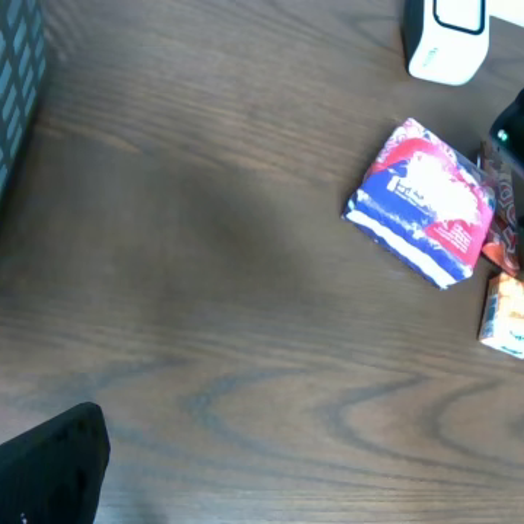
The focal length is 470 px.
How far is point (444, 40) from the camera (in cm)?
52.4
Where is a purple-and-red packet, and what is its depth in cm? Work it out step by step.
Location: (421, 204)
Edges: (373, 164), (481, 243)
Span in the image = √((481 - 373)² + (243 - 164)²) = 134 px
Physical span ≈ 13.6 cm
Depth = focal length · physical span / span in the image = 470 · 13.6 / 134 = 47.7 cm
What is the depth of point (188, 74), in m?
0.467
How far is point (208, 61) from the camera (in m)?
0.481
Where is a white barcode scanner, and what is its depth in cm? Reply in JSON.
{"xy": [447, 24], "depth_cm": 52.4}
